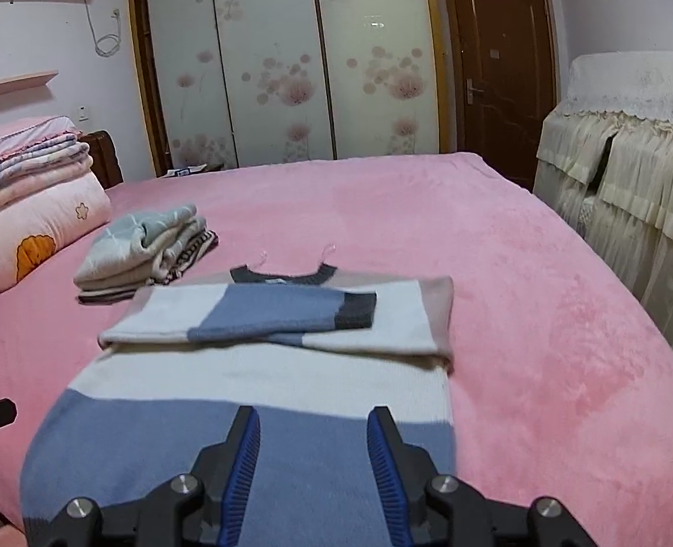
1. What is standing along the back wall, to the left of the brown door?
A wardrobe with floral sliding doors
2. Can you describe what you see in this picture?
A color-block sweater lies partly folded on a pink-covered bed in front of my gripper, with folded clothes and bedding to the left and a wardrobe and brown door in the background.
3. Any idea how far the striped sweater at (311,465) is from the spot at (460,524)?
~235 mm
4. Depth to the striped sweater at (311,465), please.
~263 mm
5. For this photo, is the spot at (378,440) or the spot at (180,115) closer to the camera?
the spot at (378,440)
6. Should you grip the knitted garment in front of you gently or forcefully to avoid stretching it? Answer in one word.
Gently
